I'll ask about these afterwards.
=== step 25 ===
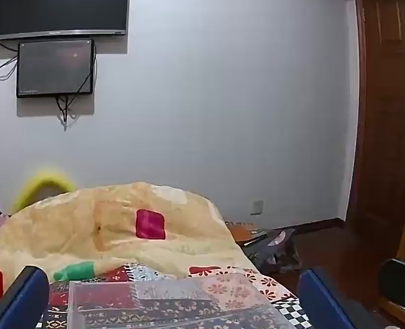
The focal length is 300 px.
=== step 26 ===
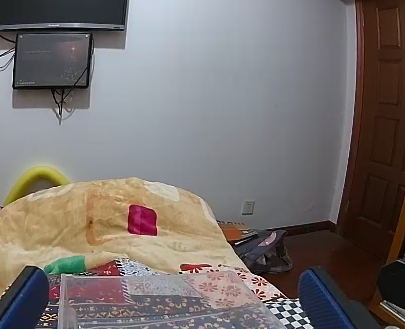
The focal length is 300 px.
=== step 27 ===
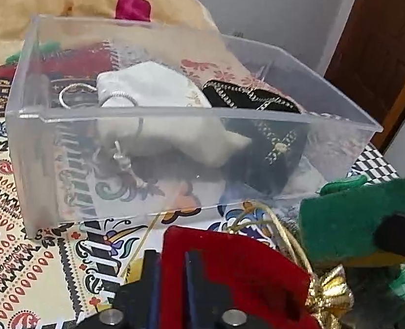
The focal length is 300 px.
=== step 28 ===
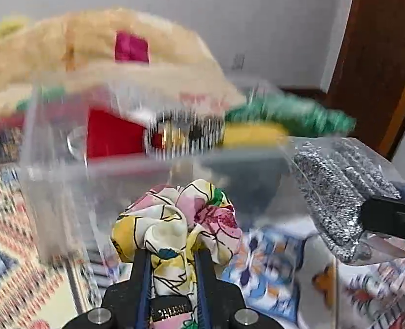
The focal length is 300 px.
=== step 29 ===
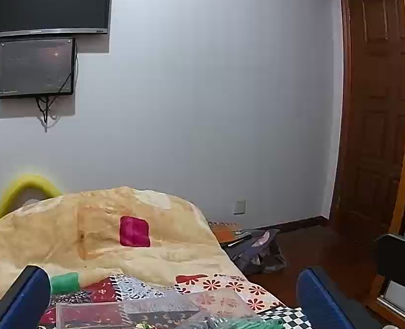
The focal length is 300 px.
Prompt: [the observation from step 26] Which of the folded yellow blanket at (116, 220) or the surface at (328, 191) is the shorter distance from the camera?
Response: the folded yellow blanket at (116, 220)

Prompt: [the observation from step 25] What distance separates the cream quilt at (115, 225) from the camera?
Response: 0.77 m

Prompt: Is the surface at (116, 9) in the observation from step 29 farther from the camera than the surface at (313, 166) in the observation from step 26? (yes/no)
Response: no

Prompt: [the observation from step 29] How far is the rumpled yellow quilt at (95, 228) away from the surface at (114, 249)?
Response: 0.08 m

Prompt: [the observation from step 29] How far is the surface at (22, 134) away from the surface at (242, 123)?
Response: 1.28 m

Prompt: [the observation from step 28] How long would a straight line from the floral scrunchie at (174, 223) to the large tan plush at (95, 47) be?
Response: 0.62 m

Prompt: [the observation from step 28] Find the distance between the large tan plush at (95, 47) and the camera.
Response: 0.61 m

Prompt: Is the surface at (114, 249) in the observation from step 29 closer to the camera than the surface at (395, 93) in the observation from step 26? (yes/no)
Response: yes

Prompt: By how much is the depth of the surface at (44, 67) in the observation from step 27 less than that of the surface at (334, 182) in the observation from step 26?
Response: 2.07 m

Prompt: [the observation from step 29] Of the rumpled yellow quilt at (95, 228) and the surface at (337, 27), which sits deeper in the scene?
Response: the surface at (337, 27)

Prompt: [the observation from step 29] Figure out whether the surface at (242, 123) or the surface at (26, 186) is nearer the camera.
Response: the surface at (26, 186)

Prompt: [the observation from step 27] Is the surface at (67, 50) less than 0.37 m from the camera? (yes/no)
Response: yes

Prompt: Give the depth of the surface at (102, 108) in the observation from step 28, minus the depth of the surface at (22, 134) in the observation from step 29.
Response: -1.06 m

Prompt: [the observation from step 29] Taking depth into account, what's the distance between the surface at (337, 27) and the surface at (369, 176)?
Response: 1.19 m

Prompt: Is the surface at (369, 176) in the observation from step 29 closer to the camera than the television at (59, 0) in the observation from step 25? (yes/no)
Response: no

